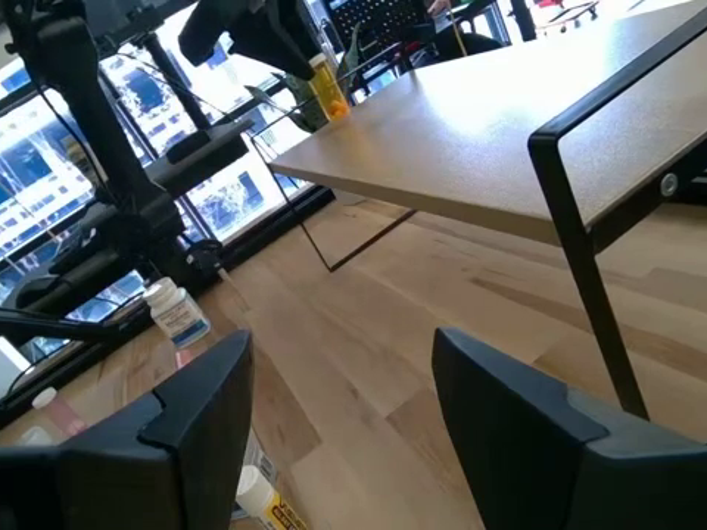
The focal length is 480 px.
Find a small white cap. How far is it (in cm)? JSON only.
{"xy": [49, 395], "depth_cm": 69.5}
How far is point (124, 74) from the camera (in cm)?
282.3
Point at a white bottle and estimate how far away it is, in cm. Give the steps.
Position in the image: (180, 317)
Opposite edges: (157, 325), (191, 299)
Size in the image = √((191 − 157)² + (325 − 299)²) = 43 px
True size ≈ 5.2 cm
Distance = focal length × true size / size in the image = 480 × 5.2 / 43 = 58.0 cm
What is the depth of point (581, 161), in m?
0.18
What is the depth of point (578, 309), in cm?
32.2
